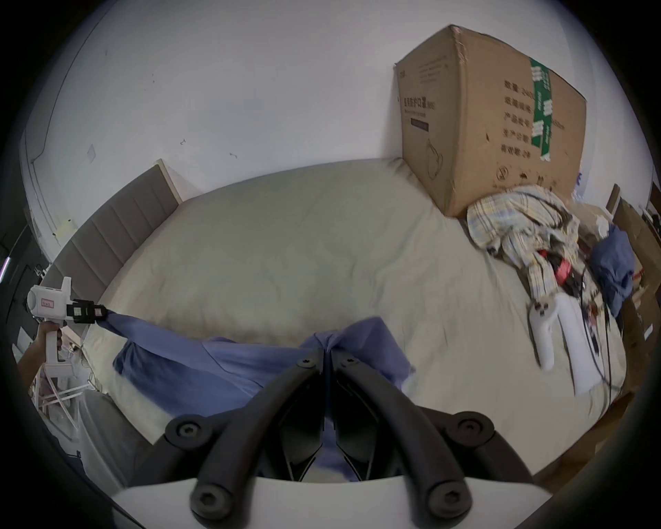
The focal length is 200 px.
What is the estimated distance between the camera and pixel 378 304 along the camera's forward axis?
1.026 ft

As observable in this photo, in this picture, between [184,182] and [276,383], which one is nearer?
[276,383]

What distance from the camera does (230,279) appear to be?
417mm

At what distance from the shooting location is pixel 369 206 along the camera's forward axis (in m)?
0.54

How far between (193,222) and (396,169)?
3.039ft

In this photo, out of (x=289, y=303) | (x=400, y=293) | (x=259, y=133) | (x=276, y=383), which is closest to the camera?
(x=276, y=383)

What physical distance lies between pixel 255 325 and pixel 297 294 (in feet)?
0.32

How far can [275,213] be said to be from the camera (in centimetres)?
60.4

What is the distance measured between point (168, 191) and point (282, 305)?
1.37 meters

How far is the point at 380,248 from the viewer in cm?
40.6

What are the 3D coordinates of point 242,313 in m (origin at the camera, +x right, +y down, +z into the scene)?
(-0.169, 0.093, 0.344)

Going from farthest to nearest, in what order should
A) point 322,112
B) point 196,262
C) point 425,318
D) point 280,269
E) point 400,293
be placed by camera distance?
point 322,112
point 196,262
point 280,269
point 400,293
point 425,318

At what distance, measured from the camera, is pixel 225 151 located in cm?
90.8

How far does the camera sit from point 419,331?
10.50 inches

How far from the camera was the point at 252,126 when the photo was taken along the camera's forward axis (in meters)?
0.82

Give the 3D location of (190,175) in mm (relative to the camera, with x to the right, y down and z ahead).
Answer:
(-936, -602, 1003)

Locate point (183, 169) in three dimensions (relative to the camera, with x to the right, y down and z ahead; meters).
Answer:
(-0.989, -0.642, 0.970)

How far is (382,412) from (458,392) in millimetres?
240

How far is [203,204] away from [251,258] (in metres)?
0.72

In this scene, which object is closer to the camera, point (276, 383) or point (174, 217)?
point (276, 383)

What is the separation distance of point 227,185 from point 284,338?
1.16 m

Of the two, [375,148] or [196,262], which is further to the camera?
[375,148]

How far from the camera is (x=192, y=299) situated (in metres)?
0.39
